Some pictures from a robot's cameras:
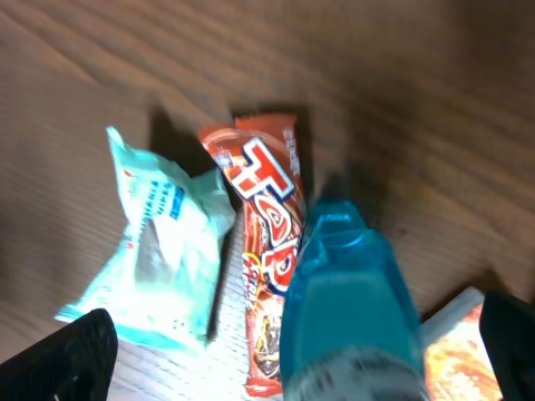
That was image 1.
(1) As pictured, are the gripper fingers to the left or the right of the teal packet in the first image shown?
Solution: right
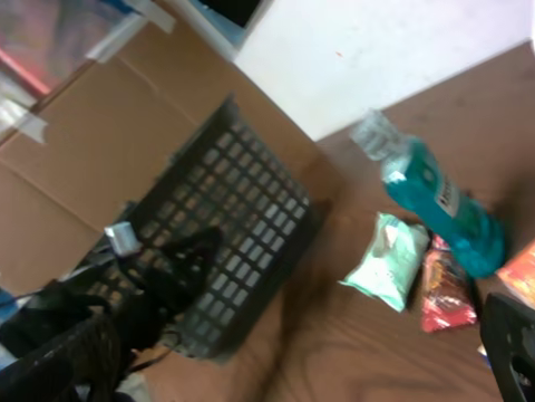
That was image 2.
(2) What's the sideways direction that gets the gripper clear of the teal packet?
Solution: left
